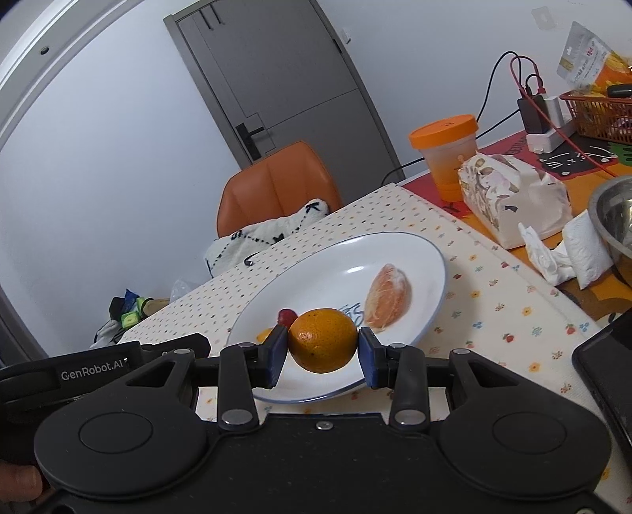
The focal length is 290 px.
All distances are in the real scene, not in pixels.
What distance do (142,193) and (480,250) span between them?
1883mm

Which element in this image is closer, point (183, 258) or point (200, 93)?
point (200, 93)

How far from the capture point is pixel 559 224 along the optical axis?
0.215 metres

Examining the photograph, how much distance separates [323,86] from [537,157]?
4.797 ft

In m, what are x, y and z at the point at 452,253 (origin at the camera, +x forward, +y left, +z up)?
(0.275, -0.126, 0.008)

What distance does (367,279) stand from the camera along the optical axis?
0.965ft

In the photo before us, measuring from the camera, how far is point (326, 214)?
844mm

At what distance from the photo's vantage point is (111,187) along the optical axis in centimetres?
150.0

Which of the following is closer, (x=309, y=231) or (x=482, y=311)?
(x=482, y=311)

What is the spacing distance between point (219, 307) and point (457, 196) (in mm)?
389

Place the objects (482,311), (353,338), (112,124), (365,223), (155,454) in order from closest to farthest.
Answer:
(155,454), (353,338), (482,311), (365,223), (112,124)

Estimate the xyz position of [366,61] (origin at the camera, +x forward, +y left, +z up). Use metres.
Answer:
(1.314, -0.223, 1.071)

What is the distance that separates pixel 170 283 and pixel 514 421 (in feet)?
6.715

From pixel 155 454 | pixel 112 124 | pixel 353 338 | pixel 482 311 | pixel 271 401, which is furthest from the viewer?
pixel 112 124

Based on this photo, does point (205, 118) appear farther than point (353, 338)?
Yes

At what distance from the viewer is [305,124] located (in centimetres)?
158.0

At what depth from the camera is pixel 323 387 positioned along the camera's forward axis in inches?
8.12

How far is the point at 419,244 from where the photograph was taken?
0.253m

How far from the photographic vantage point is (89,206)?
1.504 meters

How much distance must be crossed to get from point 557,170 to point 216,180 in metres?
1.670

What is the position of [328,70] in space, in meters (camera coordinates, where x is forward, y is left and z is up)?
(1.477, -0.021, 1.118)

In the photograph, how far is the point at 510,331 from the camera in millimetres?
170

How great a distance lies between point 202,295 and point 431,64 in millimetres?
1065
